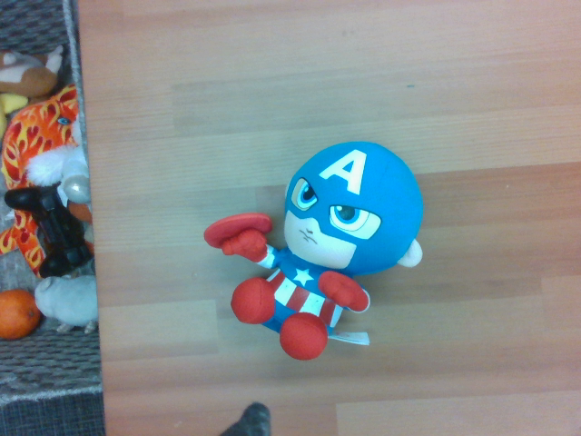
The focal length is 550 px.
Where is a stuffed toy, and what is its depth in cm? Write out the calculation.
Pixel: (354, 206)
Edge pixels: (238, 318), (421, 196)
Apparent span = √((421 − 238)² + (318 − 196)²) = 220 px
True span ≈ 14.8 cm
Distance from the camera = focal length × true span ÷ apparent span = 550 × 14.8 ÷ 220 = 37.0 cm
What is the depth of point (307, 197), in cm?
36.2
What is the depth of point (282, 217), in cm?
43.4
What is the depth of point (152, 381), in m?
0.438
